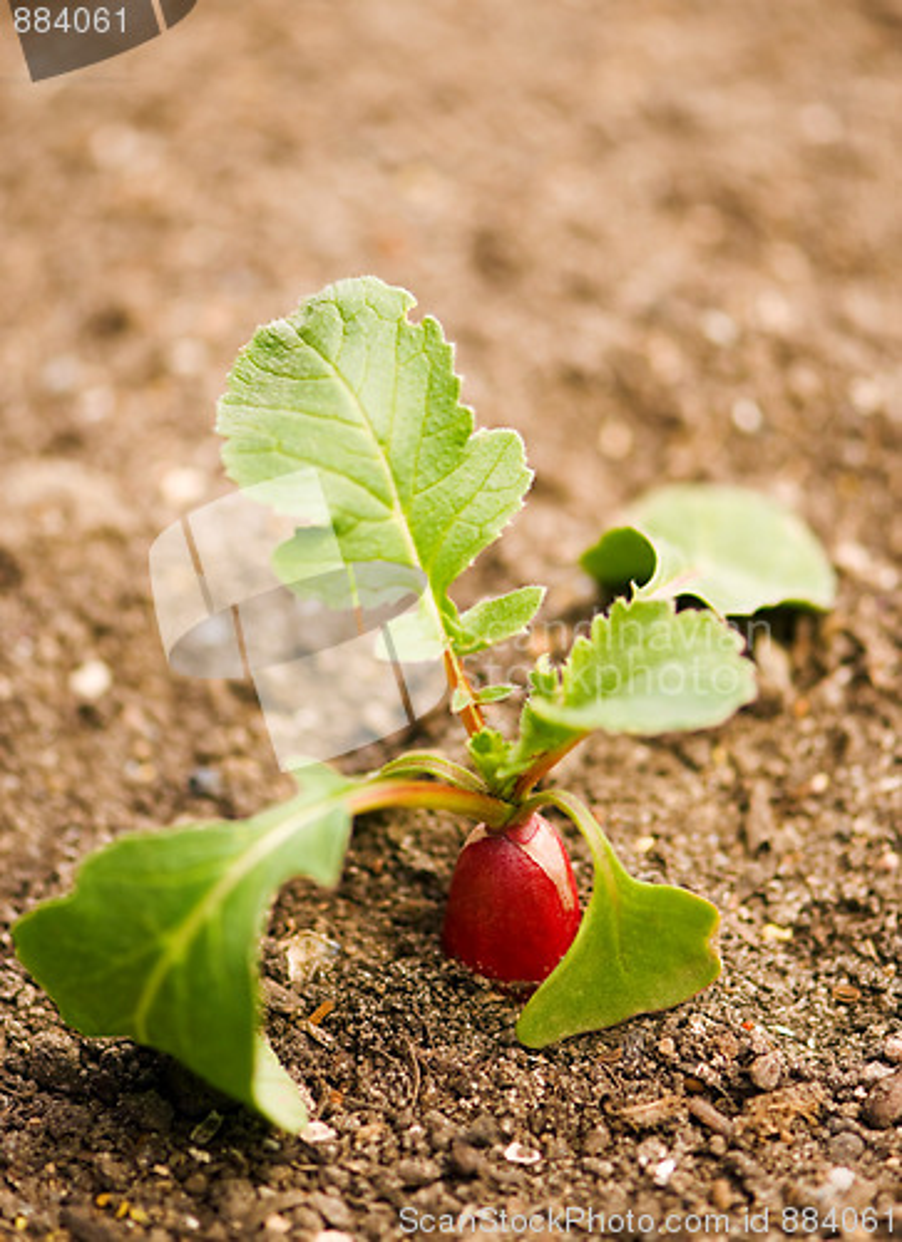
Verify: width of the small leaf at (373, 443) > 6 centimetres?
No
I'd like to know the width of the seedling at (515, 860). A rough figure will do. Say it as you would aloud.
Ten centimetres
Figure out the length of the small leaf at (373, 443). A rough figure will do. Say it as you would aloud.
Six centimetres
